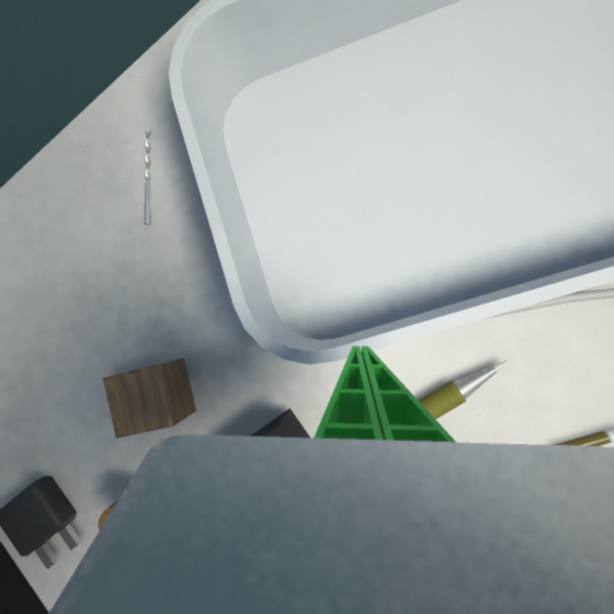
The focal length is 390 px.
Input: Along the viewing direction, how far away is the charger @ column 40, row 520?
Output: 0.252 metres
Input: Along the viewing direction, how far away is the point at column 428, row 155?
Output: 0.236 metres
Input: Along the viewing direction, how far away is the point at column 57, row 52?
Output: 0.446 metres
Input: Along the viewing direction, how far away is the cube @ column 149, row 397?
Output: 0.223 metres
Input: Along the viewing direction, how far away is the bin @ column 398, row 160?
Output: 0.238 metres
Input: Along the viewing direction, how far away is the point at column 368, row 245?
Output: 0.240 metres
